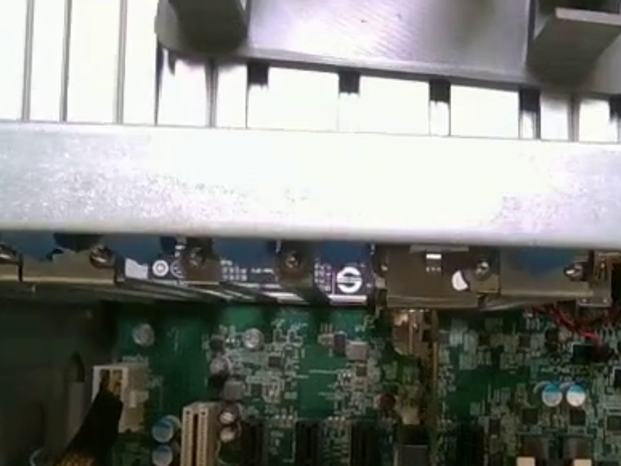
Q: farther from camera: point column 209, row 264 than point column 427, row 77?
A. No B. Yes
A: A. No
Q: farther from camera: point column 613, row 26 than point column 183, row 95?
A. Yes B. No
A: B. No
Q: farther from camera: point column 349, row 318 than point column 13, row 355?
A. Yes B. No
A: A. Yes
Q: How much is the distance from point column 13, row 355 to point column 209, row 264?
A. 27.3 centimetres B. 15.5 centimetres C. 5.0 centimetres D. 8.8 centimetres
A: D. 8.8 centimetres
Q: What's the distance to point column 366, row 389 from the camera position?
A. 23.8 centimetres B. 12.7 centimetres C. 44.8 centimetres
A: A. 23.8 centimetres
